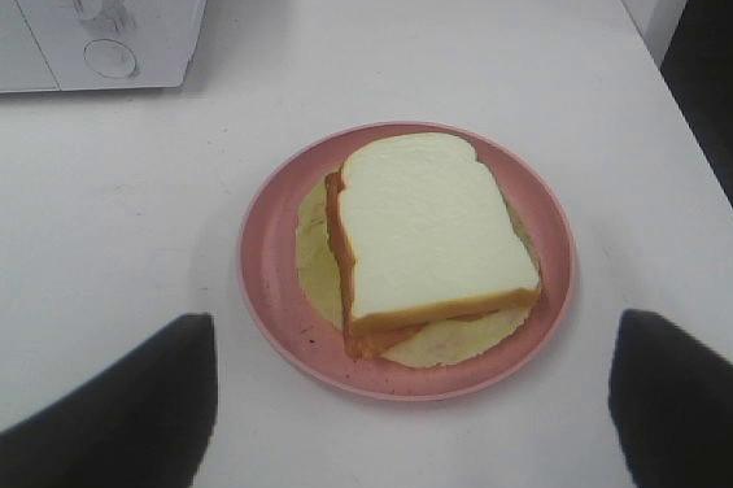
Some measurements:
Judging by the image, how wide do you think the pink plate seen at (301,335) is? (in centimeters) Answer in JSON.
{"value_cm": 20.3}

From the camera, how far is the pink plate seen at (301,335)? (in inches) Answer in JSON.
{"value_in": 15.0}

